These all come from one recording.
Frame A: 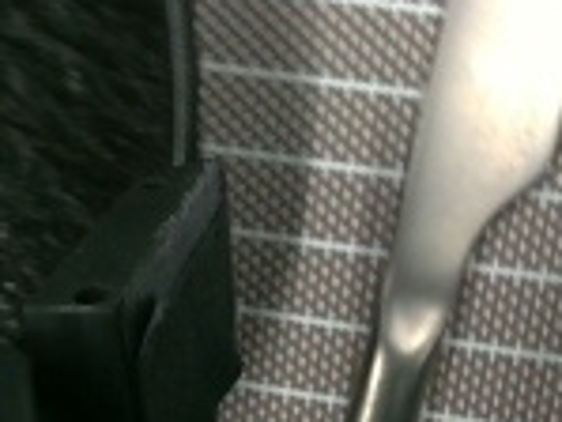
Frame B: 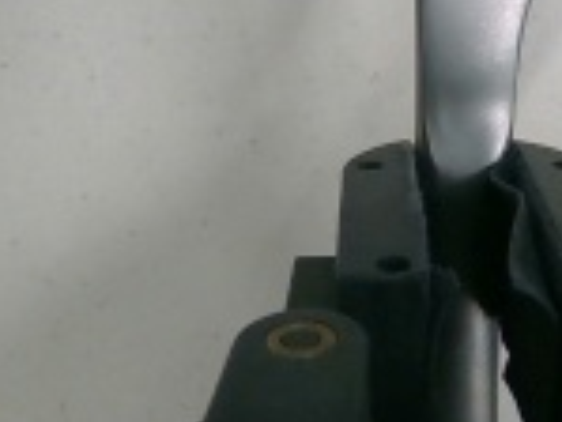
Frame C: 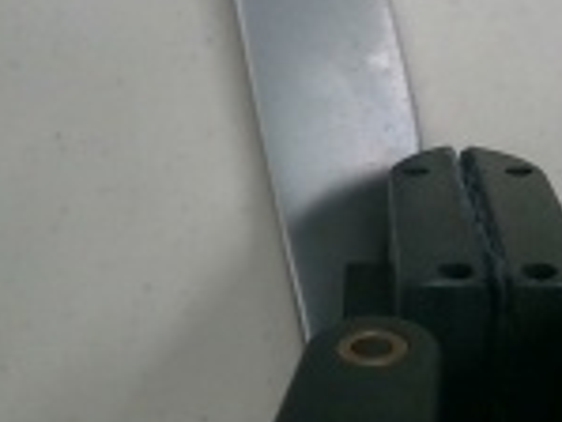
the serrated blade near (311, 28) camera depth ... 11.4 centimeters.
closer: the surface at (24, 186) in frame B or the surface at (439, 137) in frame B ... The surface at (439, 137) in frame B.
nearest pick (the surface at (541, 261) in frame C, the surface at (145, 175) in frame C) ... The surface at (541, 261) in frame C.
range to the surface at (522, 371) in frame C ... 7.6 centimeters.
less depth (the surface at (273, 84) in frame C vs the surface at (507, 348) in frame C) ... The surface at (507, 348) in frame C.
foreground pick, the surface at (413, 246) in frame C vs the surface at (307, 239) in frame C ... The surface at (413, 246) in frame C.
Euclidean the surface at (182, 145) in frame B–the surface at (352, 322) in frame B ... 5.9 centimeters.
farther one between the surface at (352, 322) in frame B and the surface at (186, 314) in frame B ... The surface at (186, 314) in frame B.
